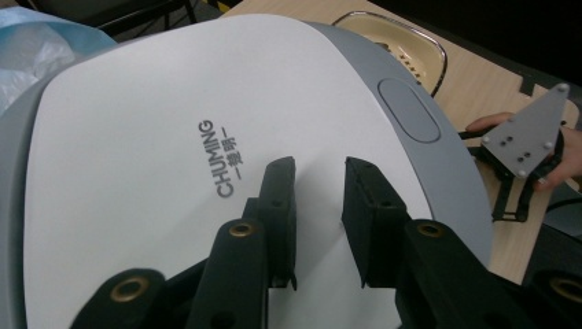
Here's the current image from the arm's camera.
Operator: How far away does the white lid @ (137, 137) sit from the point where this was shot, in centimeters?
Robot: 10.0
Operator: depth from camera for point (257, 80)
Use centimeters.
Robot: 11.9
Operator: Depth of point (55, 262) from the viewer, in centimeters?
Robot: 8.7
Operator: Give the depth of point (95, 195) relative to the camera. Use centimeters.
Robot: 9.1
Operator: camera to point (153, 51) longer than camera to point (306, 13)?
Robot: No
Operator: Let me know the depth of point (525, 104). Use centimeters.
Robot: 48.3
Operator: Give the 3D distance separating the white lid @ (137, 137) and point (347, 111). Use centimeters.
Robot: 7.9
